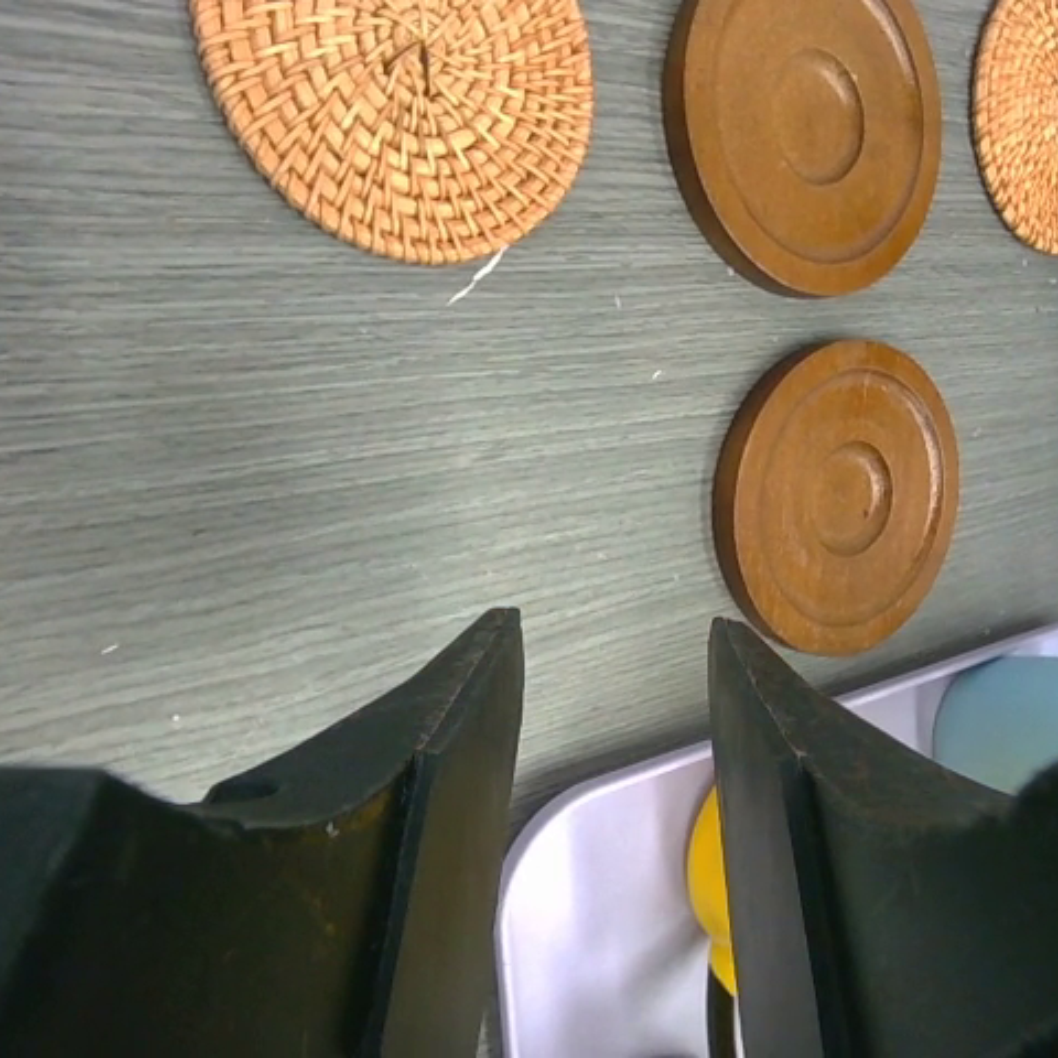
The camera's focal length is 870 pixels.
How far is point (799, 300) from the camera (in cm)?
28.5
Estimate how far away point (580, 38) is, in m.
0.23
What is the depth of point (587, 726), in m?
0.26
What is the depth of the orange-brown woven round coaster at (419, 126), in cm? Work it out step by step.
True size: about 8.9 cm
Edge pixels: (234, 132), (589, 132)
Size in the image = 589 - 234 = 355 px
Depth = focal length * true size / size in the image = 870 * 8.9 / 355 = 21.8 cm
